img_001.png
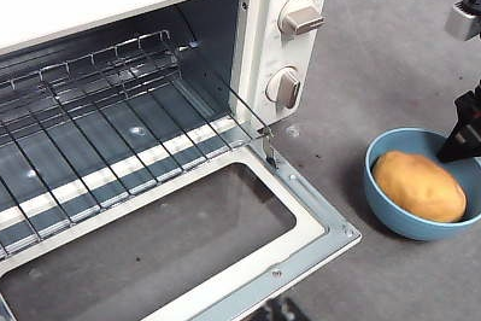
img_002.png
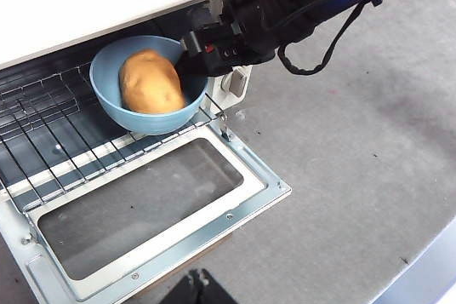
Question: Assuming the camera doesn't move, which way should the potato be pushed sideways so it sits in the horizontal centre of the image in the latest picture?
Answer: Right.

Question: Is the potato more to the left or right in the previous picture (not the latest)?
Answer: Right.

